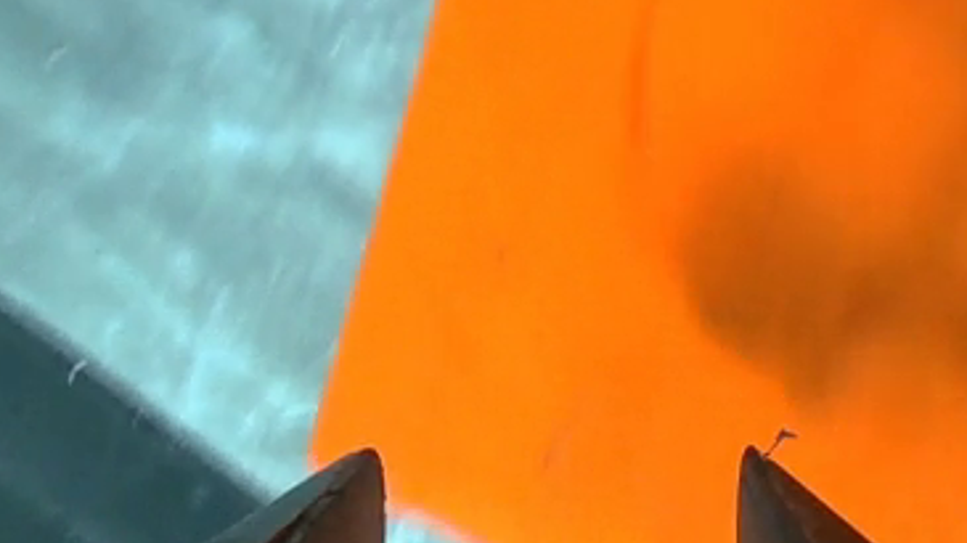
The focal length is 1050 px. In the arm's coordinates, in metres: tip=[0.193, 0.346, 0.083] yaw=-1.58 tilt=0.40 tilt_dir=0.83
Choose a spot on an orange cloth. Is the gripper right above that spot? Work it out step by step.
Orange cloth: pixel (917, 91)
Where the gripper would land: (671, 260)
Offset right in the picture: about 0.040 m
Offset up in the picture: about 0.038 m
Picture right, in the arm's axes = (cos(yaw), sin(yaw)) = (cos(-1.58), sin(-1.58)) = (-0.009, -1.000)
Picture up, in the arm's axes = (-sin(yaw), cos(yaw)) = (1.000, -0.009)
Move = offset right * picture right + offset up * picture up = 0.040 * (-0.009, -1.000) + 0.038 * (1.000, -0.009) = (0.038, -0.040) m
Target = tip + move = (0.193, 0.346) + (0.038, -0.040) = (0.231, 0.306) m
Distance to move = sqrt(0.038^2 + (-0.040)^2) = 0.055 m
Lined up (within 0.02 m)? 0.055 >= 0.02, so no
